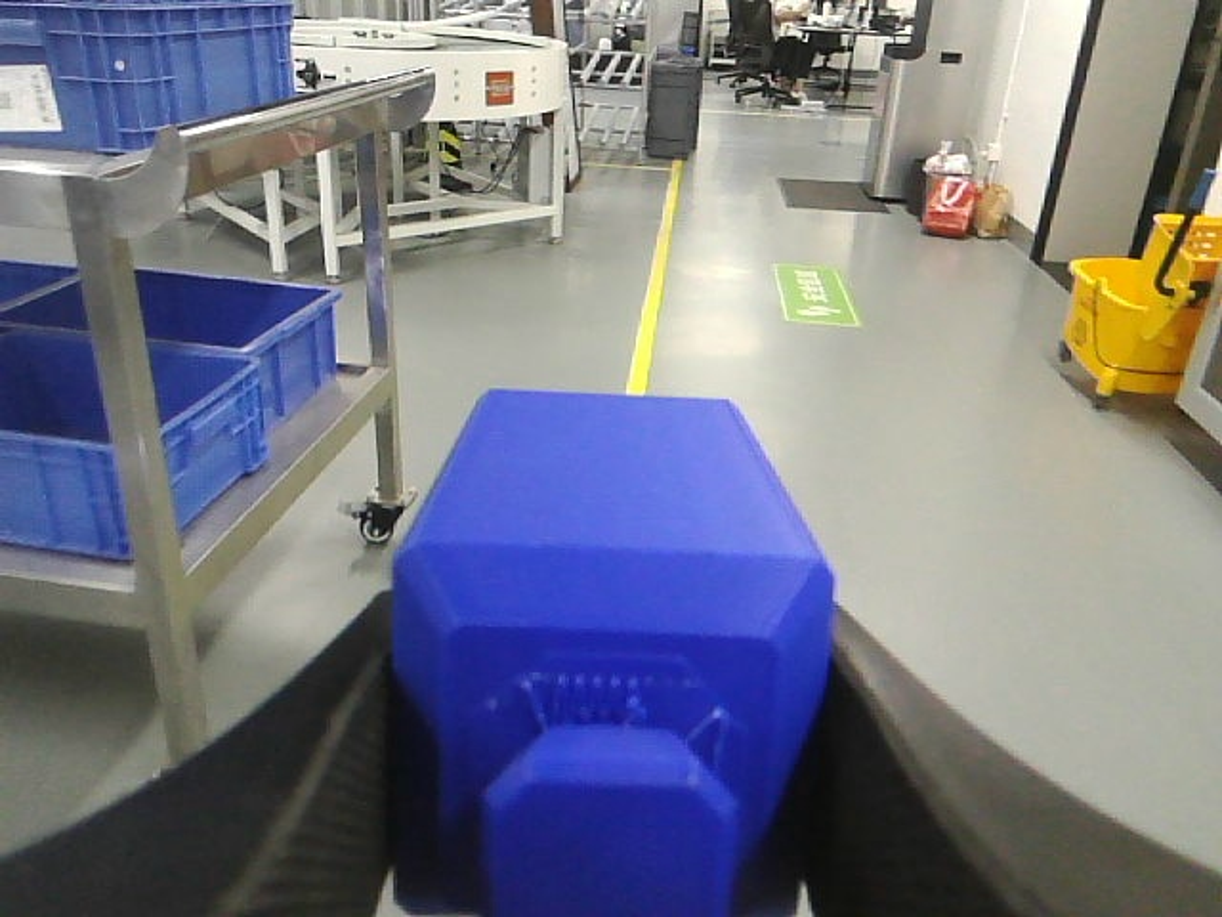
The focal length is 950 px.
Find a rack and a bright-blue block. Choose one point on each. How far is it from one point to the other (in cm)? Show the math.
Rack: pixel (107, 199), depth ≈ 94.6 cm
Bright-blue block: pixel (608, 564), depth ≈ 10.2 cm
Difference in the image plane ≈ 55.7 cm
Depth difference = 94.6 − 10.2 = 84.4 cm
Total distance = √(difference in the image plane² + depth difference²) = √(55.7² + 84.4²) = 101.1 cm
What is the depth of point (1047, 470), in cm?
242.0
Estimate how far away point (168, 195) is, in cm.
95.7
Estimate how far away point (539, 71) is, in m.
3.60
